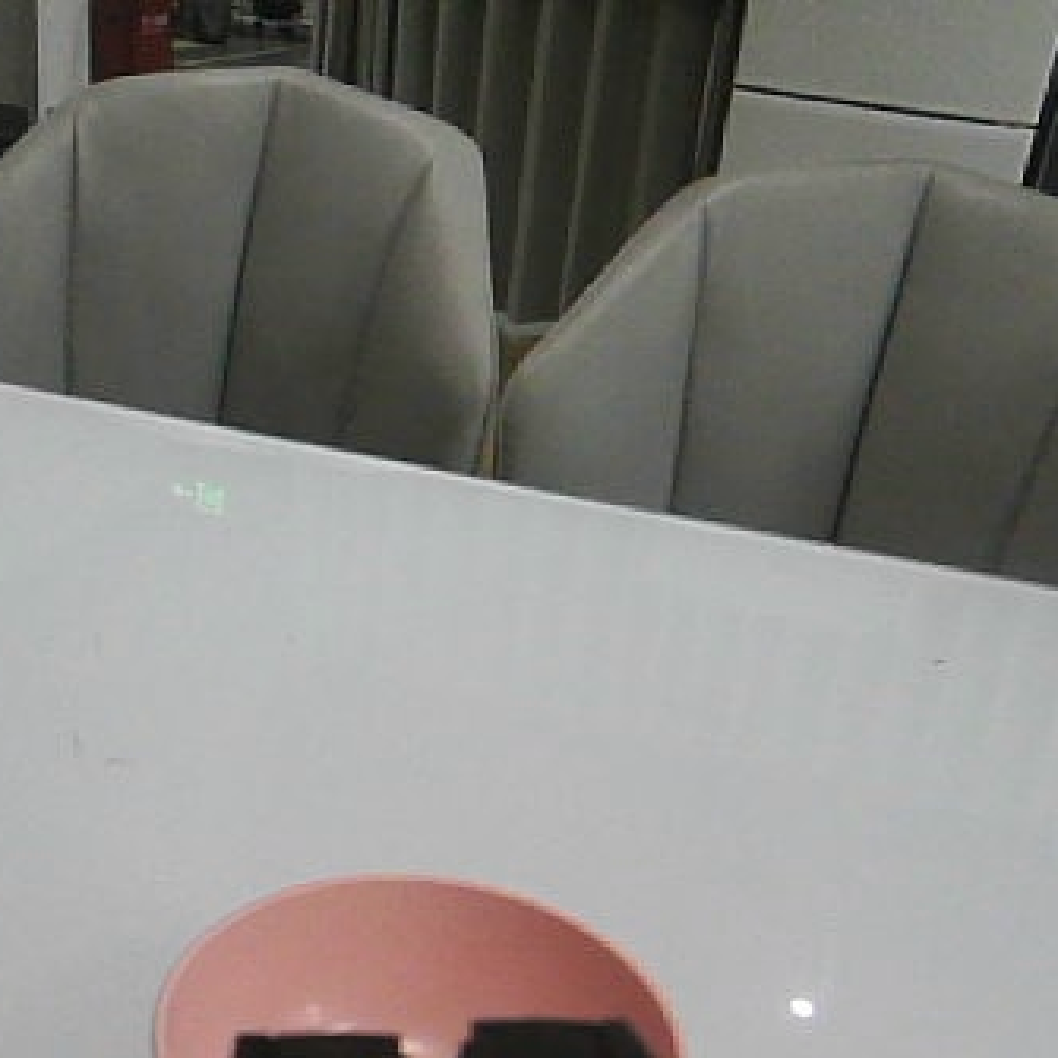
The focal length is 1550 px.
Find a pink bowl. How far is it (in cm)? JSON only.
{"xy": [418, 961], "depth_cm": 44.6}
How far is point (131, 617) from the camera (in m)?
0.723
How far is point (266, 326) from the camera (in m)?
1.242
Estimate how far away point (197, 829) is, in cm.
57.2
